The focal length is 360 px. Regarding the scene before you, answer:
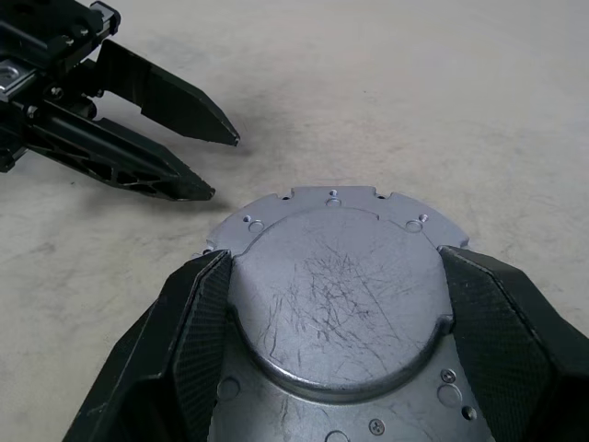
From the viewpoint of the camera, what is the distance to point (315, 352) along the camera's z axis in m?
0.084

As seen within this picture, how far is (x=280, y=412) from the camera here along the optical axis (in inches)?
3.15

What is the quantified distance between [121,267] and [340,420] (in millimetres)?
97

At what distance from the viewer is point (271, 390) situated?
0.083m

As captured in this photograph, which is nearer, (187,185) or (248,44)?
(187,185)

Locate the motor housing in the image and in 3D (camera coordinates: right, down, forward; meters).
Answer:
[336,305], at (0.012, 0.021, 0.092)

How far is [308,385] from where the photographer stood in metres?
0.079

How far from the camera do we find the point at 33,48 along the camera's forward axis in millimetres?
124

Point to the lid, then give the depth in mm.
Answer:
(336, 277), 98 mm

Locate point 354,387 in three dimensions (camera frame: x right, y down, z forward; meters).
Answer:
(0.014, 0.035, 0.078)

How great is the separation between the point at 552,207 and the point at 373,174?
0.241 ft

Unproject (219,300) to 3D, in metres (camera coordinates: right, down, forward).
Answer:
(-0.017, 0.019, 0.089)

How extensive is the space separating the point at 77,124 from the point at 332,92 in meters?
0.137

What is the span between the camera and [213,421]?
8.1 centimetres

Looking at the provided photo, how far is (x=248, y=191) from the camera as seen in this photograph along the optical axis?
0.541 ft

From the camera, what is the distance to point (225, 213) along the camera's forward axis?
156mm

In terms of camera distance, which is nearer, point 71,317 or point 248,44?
point 71,317

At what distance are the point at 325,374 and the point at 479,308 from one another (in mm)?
36

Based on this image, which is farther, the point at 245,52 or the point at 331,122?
the point at 245,52
